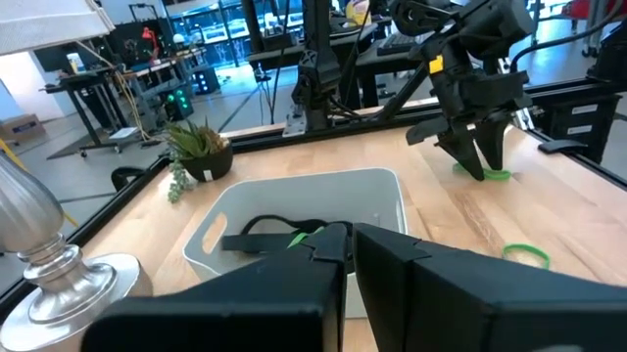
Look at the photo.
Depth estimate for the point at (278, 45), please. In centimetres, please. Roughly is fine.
122 centimetres
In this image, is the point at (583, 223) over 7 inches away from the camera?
yep
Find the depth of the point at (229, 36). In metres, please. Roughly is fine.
4.21 metres
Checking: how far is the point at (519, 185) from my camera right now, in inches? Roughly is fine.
16 inches
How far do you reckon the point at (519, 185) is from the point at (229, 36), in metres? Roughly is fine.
4.49 metres
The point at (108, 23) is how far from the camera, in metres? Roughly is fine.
0.25 metres
